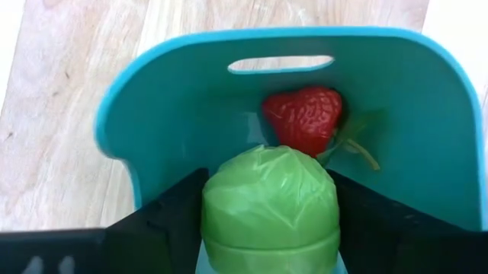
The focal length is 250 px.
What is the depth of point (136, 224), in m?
0.06
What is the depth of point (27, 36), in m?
0.10
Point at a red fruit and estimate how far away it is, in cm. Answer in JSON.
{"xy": [303, 119], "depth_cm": 9.7}
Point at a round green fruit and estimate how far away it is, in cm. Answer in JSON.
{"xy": [268, 199], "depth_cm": 7.1}
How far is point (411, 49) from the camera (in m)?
0.06
